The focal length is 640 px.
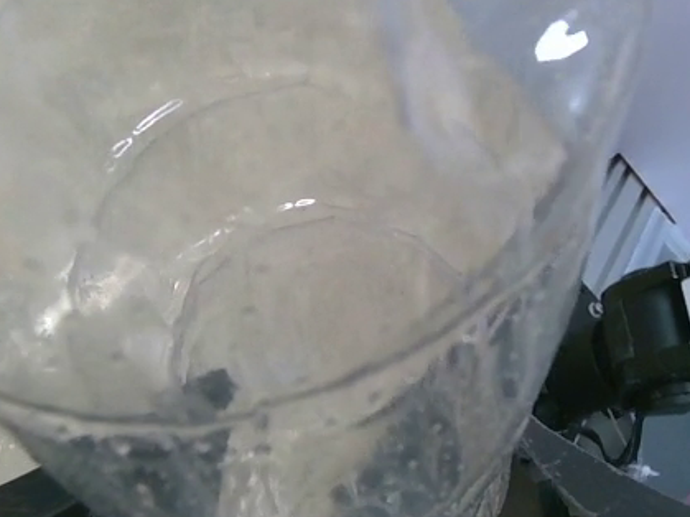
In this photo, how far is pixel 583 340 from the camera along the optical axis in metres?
0.438

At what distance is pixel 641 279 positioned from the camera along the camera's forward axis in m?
0.388

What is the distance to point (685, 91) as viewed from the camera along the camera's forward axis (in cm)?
59.0

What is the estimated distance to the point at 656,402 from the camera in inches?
14.87

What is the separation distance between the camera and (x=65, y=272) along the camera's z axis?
21.8 cm

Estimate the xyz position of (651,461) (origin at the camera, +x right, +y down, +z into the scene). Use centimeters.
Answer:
(25.6, 17.0, 51.4)

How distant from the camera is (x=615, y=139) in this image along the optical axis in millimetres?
654

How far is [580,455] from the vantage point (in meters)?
0.094

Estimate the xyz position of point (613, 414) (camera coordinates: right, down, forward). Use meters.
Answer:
(0.206, 0.120, 0.477)

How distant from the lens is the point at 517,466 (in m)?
0.091

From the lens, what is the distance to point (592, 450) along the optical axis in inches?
18.66

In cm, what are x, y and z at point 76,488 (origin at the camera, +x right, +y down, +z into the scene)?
(-3.6, 3.1, 8.6)
